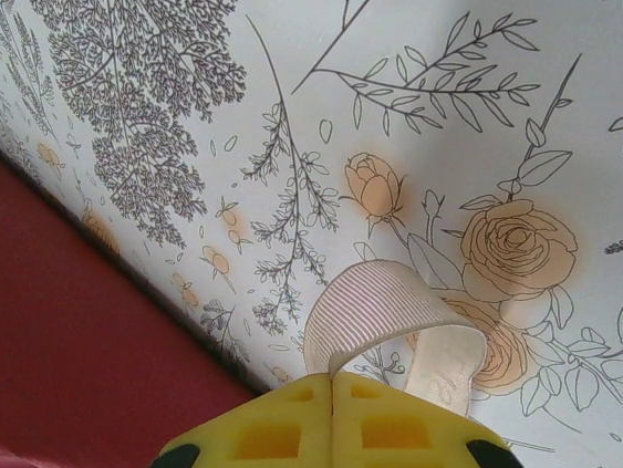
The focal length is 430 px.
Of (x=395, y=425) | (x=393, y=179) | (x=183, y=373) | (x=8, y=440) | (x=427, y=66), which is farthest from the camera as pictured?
(x=183, y=373)

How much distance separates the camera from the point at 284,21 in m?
0.106

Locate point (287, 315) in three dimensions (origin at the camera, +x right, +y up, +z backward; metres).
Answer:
(-0.010, -0.034, -0.180)

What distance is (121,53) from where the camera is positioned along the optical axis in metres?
0.149

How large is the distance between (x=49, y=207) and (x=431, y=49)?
241 mm

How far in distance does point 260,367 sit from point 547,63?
18.9 cm

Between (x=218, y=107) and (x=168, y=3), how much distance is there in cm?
3.2

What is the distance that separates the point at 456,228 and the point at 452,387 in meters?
0.058

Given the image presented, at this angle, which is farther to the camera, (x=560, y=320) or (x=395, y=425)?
(x=560, y=320)

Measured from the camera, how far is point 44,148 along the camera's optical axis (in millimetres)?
226

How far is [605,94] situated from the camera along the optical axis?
0.076 metres

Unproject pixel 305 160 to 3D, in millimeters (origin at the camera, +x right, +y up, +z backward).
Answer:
(-2, 21, -127)

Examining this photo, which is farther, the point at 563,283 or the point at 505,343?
the point at 505,343

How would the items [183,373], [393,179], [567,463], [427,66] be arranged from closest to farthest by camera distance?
1. [427,66]
2. [393,179]
3. [567,463]
4. [183,373]

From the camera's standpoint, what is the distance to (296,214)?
0.142m

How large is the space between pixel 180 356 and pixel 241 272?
0.227ft

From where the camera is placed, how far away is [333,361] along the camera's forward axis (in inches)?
3.91

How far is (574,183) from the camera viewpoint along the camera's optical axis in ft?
0.286

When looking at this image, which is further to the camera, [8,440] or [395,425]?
[8,440]

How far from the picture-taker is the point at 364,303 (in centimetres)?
10.6

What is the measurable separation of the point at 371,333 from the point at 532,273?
0.043 metres

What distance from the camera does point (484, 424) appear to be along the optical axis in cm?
14.6

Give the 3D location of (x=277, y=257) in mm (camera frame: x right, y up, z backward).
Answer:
(-13, -9, -161)
